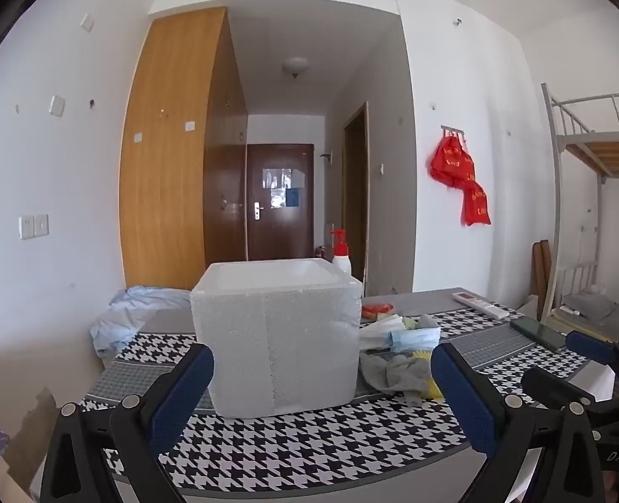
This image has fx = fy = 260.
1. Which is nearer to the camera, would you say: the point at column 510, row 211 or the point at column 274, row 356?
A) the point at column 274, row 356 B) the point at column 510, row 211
A) the point at column 274, row 356
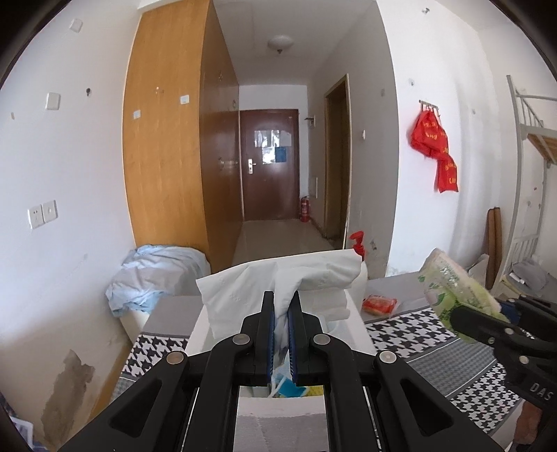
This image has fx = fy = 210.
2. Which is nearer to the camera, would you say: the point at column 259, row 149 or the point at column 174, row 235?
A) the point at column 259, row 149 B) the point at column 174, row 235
B) the point at column 174, row 235
